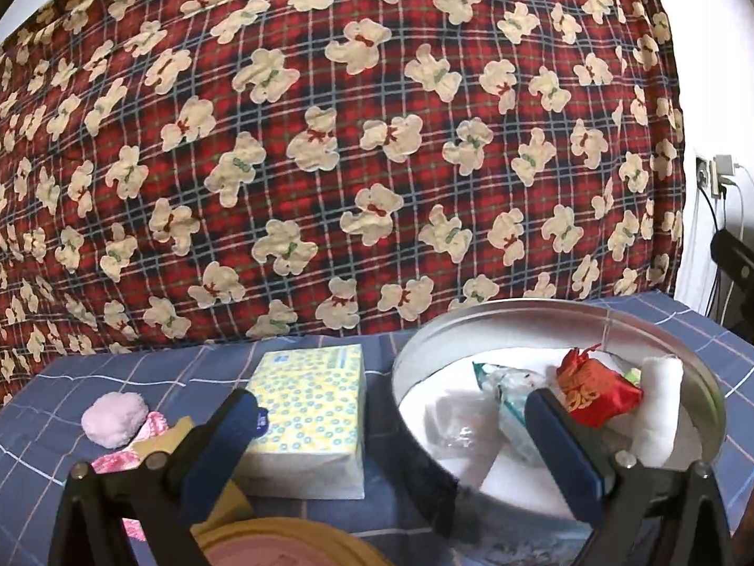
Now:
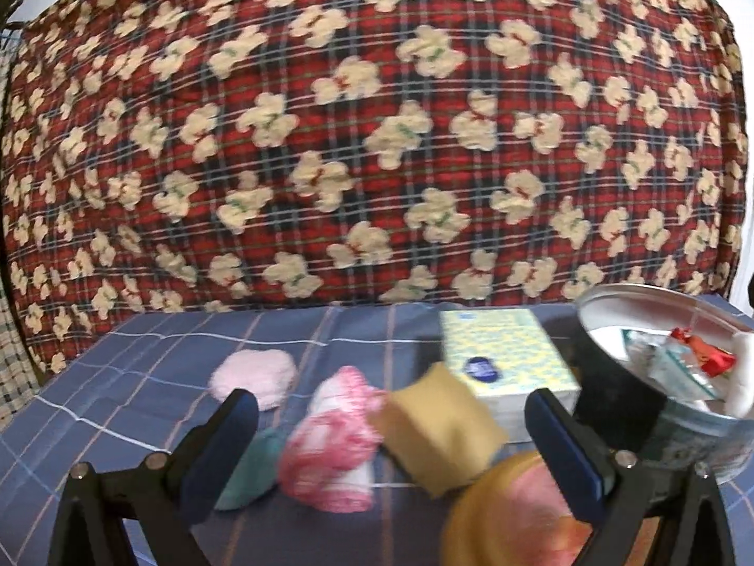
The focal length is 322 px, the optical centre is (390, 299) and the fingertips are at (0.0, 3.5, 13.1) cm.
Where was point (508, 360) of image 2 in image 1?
[285, 413]
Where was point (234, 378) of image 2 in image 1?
[95, 418]
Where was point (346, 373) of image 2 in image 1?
[152, 419]
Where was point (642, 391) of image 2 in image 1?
[429, 469]
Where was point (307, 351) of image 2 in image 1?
[168, 391]
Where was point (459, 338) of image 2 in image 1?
[255, 385]
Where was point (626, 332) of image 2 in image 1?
[481, 366]
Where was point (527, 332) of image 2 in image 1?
[332, 377]
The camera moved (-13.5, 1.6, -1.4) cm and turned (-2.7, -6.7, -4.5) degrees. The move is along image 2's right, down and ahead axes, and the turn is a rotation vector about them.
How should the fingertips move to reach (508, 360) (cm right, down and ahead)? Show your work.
Same point in image 1: (285, 413)
Lens distortion: too large to triangulate
Depth by eye ≈ 21.7 cm
Right of the camera ≈ 8.4 cm
Down from the camera ≈ 4.4 cm
Offset = (right, down, depth) − fingertips = (8.4, 4.4, 21.7) − (0.0, 3.5, 13.1) = (8.4, 0.9, 8.6) cm
Is that point where the fingertips would close? no
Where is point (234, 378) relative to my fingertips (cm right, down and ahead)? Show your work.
Same point in image 1: (95, 418)
Lens distortion: too large to triangulate
Depth by eye ≈ 24.3 cm
Right of the camera ≈ -13.1 cm
Down from the camera ≈ 6.6 cm
Offset = (right, down, depth) − fingertips = (-13.1, 6.6, 24.3) − (0.0, 3.5, 13.1) = (-13.1, 3.1, 11.2) cm
Is that point where the fingertips would close? no
